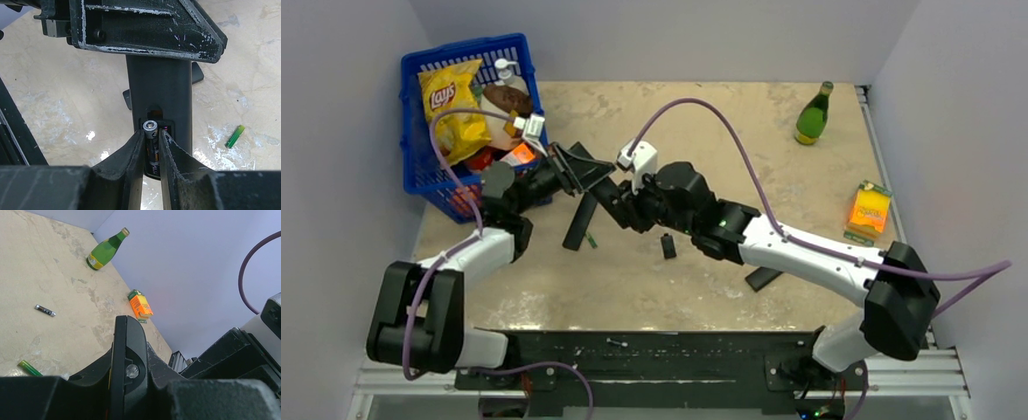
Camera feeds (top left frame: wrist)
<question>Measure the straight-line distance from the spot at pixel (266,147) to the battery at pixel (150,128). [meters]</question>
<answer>0.268</answer>
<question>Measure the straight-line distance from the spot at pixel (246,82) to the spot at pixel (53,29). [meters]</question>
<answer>0.336</answer>
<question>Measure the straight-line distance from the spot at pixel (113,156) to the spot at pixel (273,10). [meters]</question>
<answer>0.455</answer>
